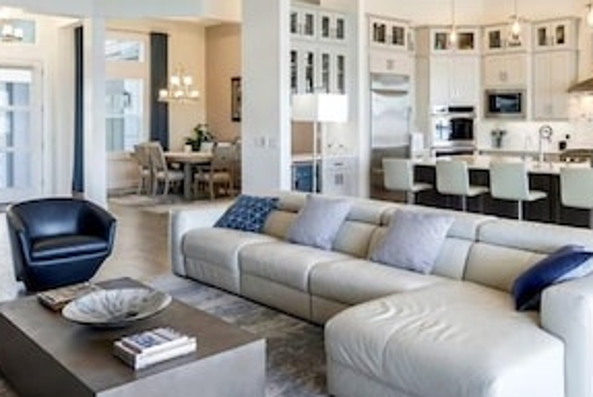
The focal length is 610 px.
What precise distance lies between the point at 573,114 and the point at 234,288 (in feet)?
20.9

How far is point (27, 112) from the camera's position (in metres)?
10.5

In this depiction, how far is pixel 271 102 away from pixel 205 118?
5.49m

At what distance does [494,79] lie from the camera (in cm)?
932

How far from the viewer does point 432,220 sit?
391cm

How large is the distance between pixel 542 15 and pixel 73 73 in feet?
25.2

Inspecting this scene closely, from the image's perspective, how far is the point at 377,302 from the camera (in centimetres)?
314

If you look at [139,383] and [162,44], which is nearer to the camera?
[139,383]

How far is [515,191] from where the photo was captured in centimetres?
586

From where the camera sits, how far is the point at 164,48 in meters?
11.6

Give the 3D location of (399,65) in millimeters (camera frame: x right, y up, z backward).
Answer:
(1543, 1986, -8833)

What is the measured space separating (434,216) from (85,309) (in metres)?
2.13

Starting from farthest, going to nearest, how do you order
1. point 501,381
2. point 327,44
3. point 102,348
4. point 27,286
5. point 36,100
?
point 36,100, point 327,44, point 27,286, point 102,348, point 501,381

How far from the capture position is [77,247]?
4910 mm

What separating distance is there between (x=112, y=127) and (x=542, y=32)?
7.69m

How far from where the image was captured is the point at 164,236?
7362 mm

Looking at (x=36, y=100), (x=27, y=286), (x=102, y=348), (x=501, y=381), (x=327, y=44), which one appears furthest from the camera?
(x=36, y=100)

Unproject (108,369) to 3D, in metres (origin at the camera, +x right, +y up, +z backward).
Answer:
(-0.76, -0.68, -2.65)

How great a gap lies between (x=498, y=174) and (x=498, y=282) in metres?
2.73

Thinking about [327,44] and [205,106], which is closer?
[327,44]

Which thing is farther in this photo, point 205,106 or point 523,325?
point 205,106

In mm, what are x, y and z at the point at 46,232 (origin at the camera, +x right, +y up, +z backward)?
(-1998, -252, -5135)

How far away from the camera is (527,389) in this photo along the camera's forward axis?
97.4 inches
